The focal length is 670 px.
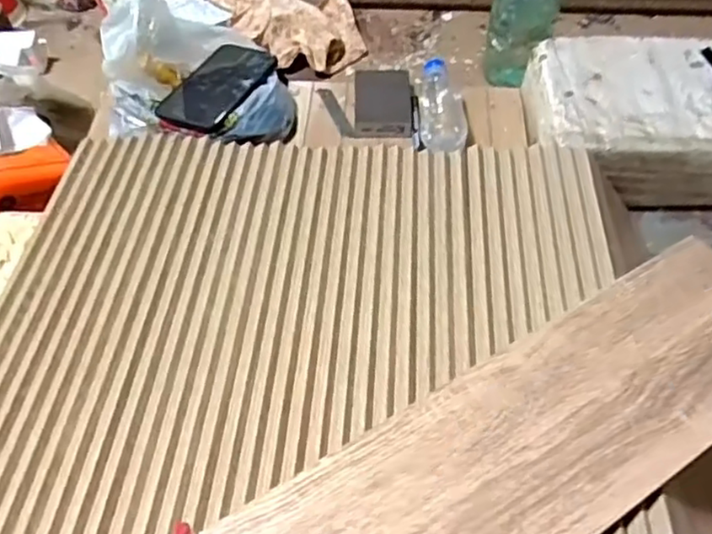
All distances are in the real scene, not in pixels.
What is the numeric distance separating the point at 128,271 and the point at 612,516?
41.2 centimetres

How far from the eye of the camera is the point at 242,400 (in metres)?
0.493

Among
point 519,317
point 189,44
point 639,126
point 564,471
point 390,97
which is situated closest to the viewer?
point 564,471

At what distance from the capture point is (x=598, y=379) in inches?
19.26

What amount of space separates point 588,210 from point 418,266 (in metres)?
0.184

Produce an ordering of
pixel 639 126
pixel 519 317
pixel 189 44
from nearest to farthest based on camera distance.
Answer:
pixel 519 317, pixel 639 126, pixel 189 44

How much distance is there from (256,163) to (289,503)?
35.5 cm

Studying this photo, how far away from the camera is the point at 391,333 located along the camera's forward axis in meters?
0.536

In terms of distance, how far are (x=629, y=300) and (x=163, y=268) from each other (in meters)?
0.386

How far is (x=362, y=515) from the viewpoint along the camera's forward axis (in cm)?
41.9

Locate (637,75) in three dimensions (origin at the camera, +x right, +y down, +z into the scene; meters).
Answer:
(0.329, -0.224, 0.789)

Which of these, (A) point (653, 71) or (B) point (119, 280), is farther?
(A) point (653, 71)

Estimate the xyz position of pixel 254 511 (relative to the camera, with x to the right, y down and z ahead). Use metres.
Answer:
(-0.065, 0.156, 0.426)

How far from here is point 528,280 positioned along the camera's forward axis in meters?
0.581

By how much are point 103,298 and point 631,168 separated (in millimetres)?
569

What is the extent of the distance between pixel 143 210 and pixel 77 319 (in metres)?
0.127

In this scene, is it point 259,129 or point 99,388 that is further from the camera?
point 259,129

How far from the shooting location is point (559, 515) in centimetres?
42.3

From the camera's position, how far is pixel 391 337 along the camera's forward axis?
0.533 m

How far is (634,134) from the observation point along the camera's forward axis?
74.0 cm

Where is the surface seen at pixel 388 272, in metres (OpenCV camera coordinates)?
(0.028, 0.005, 0.579)

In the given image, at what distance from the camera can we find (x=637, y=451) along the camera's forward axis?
0.453 meters

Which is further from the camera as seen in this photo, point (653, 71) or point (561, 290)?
point (653, 71)
